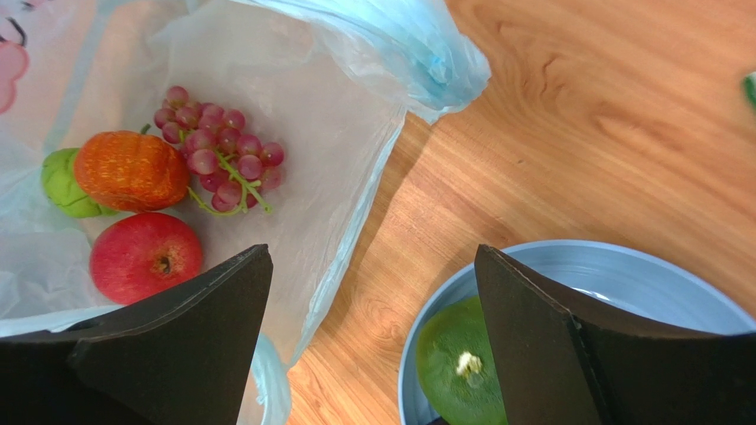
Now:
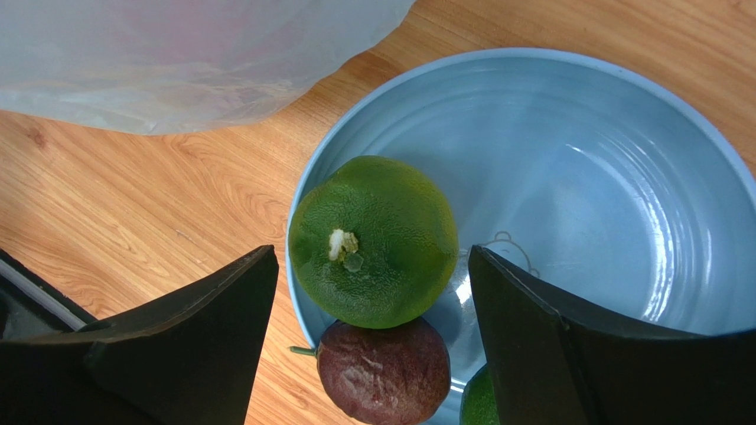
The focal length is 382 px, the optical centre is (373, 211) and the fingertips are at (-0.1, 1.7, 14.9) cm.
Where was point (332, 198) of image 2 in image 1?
[465, 327]
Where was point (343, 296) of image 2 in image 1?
[460, 404]
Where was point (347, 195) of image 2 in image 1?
[476, 328]
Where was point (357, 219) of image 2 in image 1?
[482, 347]
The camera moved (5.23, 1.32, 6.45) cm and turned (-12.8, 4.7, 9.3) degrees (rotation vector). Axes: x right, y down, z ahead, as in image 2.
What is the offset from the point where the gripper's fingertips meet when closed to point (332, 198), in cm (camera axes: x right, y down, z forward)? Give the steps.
Same point in image 1: (465, 327)
Lens distortion: small
Without the rotation = (465, 327) rotated by (12.8, -4.7, -9.3) degrees = (440, 225)
Parallax in x = 440 − 332 = 108 px
Pixels from centre = 440 − 373 = 67 px
Depth = (focal length × move right − pixels from centre × move ahead) / parallax = (382 × 5.23 − 67 × 6.45) / 108 = (1997.86 − 432.15) / 108 = 1565.71 / 108 = 14.5 cm
Right of the camera = (x − centre x) × depth / focal length = (332 − 373) × 14.5 / 382 = -1.6 cm
Down from the camera = (y − centre y) × depth / focal length = (198 − 211) × 14.5 / 382 = -0.5 cm
Offset = (right, down, depth) − fingertips = (-1.6, -0.5, 14.5) − (-0.1, 1.7, 14.9) = (-1.5, -2.2, -0.4) cm
Would the fingertips close on that exact spot? maybe
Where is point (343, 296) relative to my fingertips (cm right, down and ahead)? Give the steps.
Same point in image 1: (460, 404)
Lens distortion: small
Without the rotation = (460, 404) rotated by (12.8, -4.7, -9.3) degrees = (443, 292)
Parallax in x = 443 − 343 = 100 px
Pixels from centre = 443 − 373 = 70 px
Depth = (focal length × move right − pixels from centre × move ahead) / parallax = (382 × 5.23 − 70 × 6.45) / 100 = (1997.86 − 451.5) / 100 = 1546.36 / 100 = 15.5 cm
Right of the camera = (x − centre x) × depth / focal length = (343 − 373) × 15.5 / 382 = -1.2 cm
Down from the camera = (y − centre y) × depth / focal length = (296 − 211) × 15.5 / 382 = 3.4 cm
Offset = (right, down, depth) − fingertips = (-1.2, 3.4, 15.5) − (-0.1, 1.7, 14.9) = (-1.1, 1.7, 0.6) cm
Would the fingertips close on that exact spot? maybe
